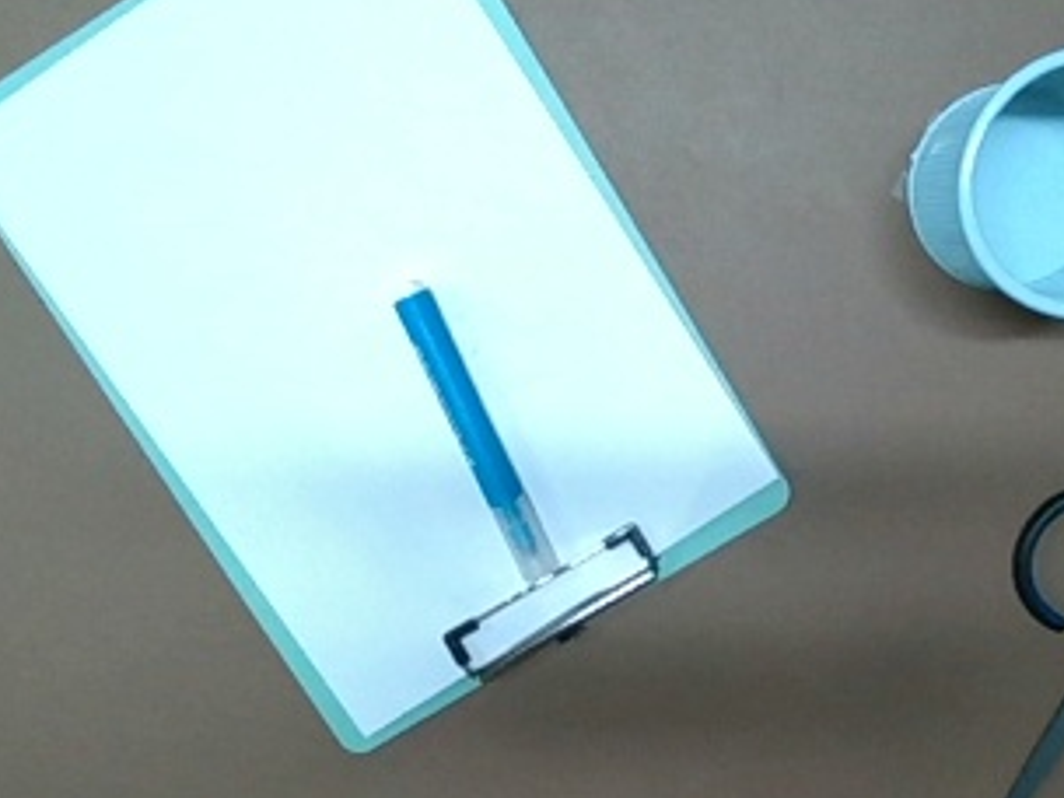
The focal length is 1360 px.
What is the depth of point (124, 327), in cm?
55.4
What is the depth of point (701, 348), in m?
0.558
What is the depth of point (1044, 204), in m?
0.544
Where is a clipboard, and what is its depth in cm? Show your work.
Pixel: (229, 176)
Endpoints: (148, 451), (598, 161)
Size in the image = √((598 - 148)² + (451 - 161)²) = 535 px
True size ≈ 22.2 cm
Depth = focal length · true size / size in the image = 1360 · 22.2 / 535 = 56.4 cm
